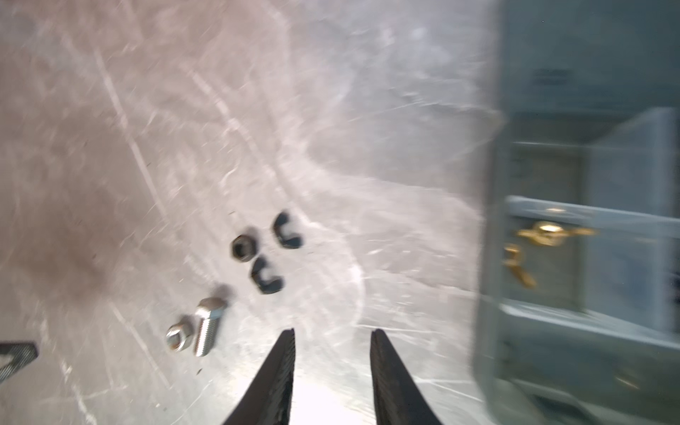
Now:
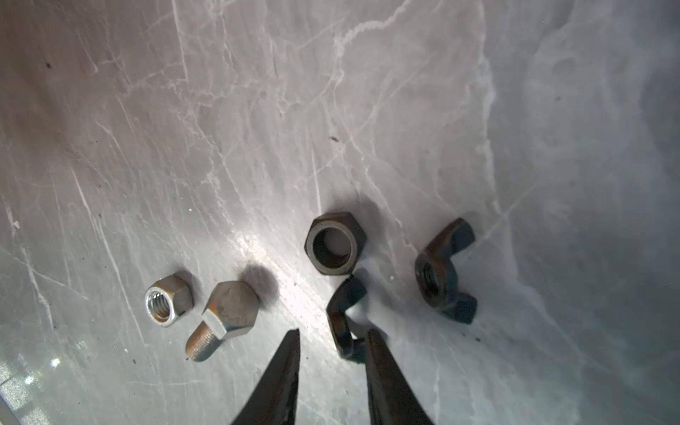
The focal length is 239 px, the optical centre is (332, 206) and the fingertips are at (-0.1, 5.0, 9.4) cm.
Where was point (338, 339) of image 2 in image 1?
[257, 284]
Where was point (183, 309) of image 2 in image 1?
[188, 334]
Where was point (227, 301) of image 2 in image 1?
[207, 302]
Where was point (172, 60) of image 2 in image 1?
[159, 220]
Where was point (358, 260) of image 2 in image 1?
[257, 252]
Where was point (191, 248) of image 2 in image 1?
[185, 300]
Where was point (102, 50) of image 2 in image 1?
[124, 233]
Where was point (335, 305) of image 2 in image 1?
[252, 271]
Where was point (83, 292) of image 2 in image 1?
[122, 383]
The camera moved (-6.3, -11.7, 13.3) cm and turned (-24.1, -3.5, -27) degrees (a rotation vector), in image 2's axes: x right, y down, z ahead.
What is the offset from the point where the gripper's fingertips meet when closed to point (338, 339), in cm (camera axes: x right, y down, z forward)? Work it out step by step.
In image 1: (257, 284)
Lens distortion: small
Without the rotation = (257, 284) rotated by (24.1, 3.5, 27) degrees = (270, 146)
Disparity in y = 146 - 339 = -193 px
Pixels from centre = 146 - 206 = -60 px
Depth = (focal length * move down - pixels from centre * move ahead) / disparity = (239 * (-11.7) - (-60) * 13.3) / (-193) = (-2796.3 - (-798)) / (-193) = -1998.3 / (-193) = 10.4 cm
Right of the camera ≈ 0.2 cm
Down from the camera ≈ 5.5 cm
From the fingertips = (right, down, depth) - fingertips = (0.2, 5.5, 10.4) - (-0.1, 5.0, 9.4) = (0.3, 0.5, 1.0) cm
Between the fingers? maybe
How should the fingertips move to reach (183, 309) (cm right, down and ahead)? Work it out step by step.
In image 1: (188, 334)
Lens distortion: small
Without the rotation = (188, 334) rotated by (24.1, 3.5, 27) degrees = (200, 159)
Disparity in y = 159 - 309 = -150 px
Pixels from centre = 159 - 206 = -47 px
Depth = (focal length * move down - pixels from centre * move ahead) / disparity = (239 * (-11.7) - (-47) * 13.3) / (-150) = (-2796.3 - (-625.1)) / (-150) = -2171.2 / (-150) = 14.5 cm
Right of the camera ≈ -9.0 cm
Down from the camera ≈ 5.9 cm
From the fingertips = (right, down, depth) - fingertips = (-9.0, 5.9, 14.5) - (-0.1, 5.0, 9.4) = (-8.9, 0.9, 5.1) cm
Between the fingers? no
